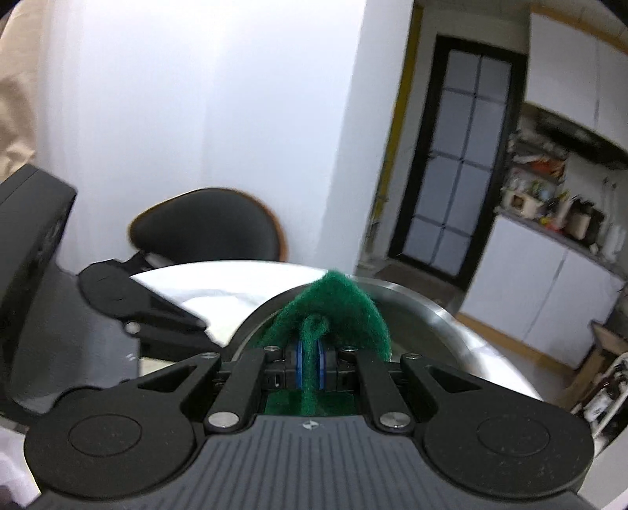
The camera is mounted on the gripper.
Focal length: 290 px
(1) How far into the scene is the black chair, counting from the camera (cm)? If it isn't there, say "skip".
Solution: 63.3
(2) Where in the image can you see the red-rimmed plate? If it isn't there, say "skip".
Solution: skip
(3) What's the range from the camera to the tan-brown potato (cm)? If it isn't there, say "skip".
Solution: skip
